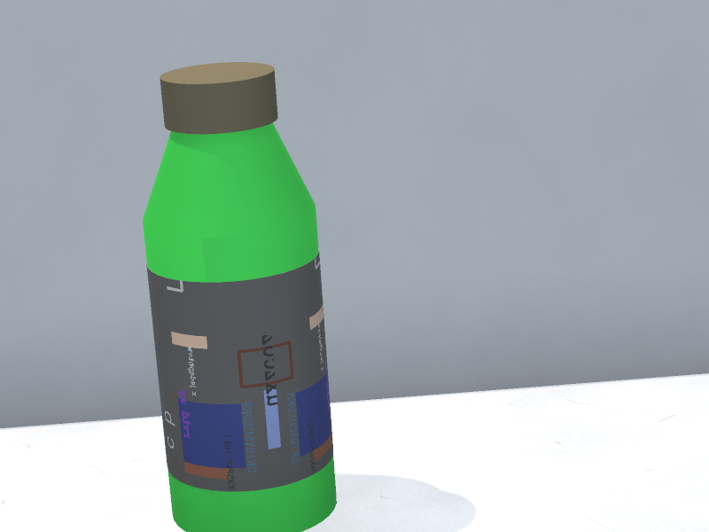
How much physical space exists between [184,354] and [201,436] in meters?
0.023

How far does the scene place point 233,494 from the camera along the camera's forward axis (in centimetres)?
45.8

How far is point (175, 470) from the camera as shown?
1.535 feet

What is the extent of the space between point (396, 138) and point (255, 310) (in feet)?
0.392

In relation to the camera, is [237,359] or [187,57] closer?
[237,359]

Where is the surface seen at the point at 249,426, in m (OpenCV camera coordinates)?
(-0.028, 0.042, 0.452)

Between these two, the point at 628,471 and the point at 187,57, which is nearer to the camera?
the point at 628,471

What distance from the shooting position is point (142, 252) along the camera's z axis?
0.550 m

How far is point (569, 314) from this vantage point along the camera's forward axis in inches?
22.21

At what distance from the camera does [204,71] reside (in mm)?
451

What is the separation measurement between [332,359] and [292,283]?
0.120m

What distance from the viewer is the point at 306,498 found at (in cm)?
46.5

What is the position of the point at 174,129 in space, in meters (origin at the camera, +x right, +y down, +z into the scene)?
(-0.047, -0.035, 0.443)

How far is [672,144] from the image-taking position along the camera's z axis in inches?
21.63

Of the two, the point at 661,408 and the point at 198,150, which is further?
the point at 661,408

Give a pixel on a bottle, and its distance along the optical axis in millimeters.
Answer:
(237, 310), 443 millimeters

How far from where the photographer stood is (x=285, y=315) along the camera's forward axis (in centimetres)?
44.8

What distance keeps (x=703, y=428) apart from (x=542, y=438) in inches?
1.91
